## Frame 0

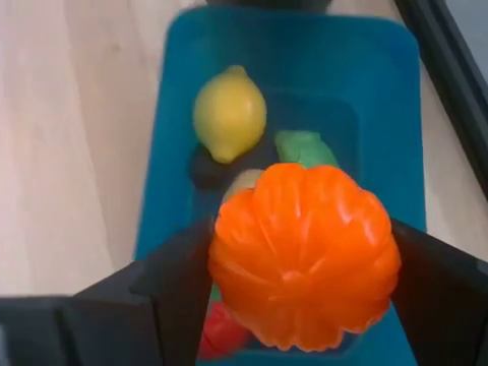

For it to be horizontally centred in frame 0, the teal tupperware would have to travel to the left.
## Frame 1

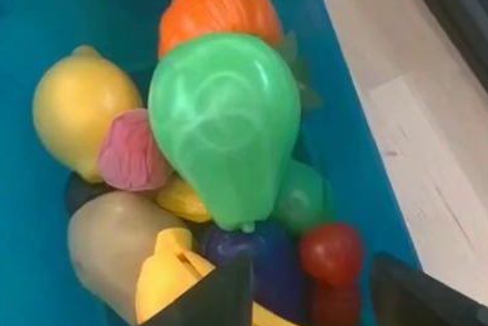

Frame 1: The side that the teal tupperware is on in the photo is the left.
